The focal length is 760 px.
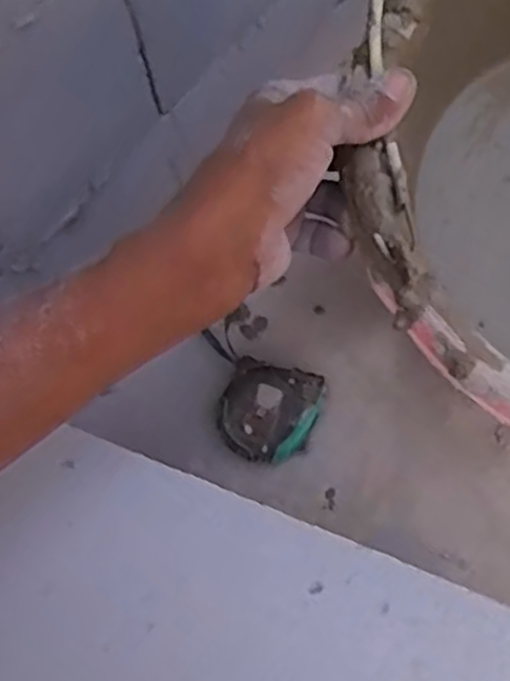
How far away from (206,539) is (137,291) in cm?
16.7

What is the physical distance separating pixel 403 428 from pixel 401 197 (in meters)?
0.212

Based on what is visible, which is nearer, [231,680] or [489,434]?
[231,680]

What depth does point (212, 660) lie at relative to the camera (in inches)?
15.21

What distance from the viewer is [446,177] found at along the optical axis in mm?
424

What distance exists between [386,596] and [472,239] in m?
0.197

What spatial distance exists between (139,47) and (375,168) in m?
0.344

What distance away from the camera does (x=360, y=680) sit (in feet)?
1.227

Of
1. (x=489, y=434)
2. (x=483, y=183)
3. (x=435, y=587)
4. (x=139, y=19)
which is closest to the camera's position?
(x=435, y=587)

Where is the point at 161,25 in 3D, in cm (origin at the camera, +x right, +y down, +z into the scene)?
(-7.3, -24.4, 62.2)

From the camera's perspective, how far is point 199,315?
324mm

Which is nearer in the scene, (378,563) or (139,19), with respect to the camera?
(378,563)

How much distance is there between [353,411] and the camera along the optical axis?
51.7 cm

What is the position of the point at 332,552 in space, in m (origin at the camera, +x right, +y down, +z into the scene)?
(0.042, 0.113, 0.394)

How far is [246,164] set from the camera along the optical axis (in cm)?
31.2

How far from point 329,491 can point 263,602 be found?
0.123m

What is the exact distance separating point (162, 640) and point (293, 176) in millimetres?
247

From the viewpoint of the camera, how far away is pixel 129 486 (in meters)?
0.414

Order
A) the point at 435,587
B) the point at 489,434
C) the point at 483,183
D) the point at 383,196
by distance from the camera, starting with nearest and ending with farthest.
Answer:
1. the point at 383,196
2. the point at 435,587
3. the point at 483,183
4. the point at 489,434

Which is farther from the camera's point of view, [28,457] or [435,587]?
[28,457]

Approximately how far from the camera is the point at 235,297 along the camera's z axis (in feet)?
1.080

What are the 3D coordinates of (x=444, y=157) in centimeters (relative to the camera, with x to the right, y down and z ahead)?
(10.5, -9.9, 42.7)

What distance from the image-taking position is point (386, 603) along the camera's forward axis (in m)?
0.383
